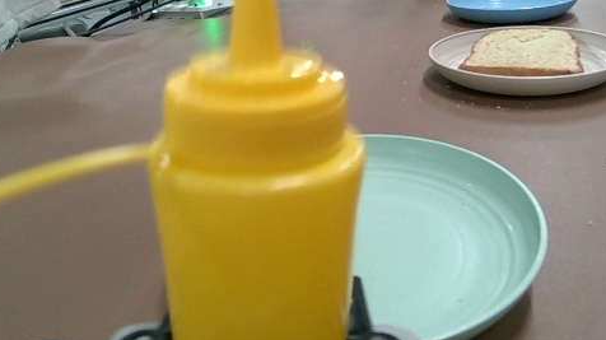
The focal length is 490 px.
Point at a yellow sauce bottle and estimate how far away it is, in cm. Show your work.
Position in the image: (257, 162)
Edges: (150, 173), (362, 173)
Size in pixels = 362 − 150 = 212 px
Actual size ≈ 3.9 cm
Depth = focal length × actual size ÷ size in pixels = 490 × 3.9 ÷ 212 = 9.0 cm
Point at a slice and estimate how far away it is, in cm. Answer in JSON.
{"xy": [517, 51], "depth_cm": 52.9}
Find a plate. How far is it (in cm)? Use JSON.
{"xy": [452, 229], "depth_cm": 28.5}
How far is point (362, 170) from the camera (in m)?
0.094
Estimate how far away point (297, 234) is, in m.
0.087
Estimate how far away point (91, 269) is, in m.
0.295
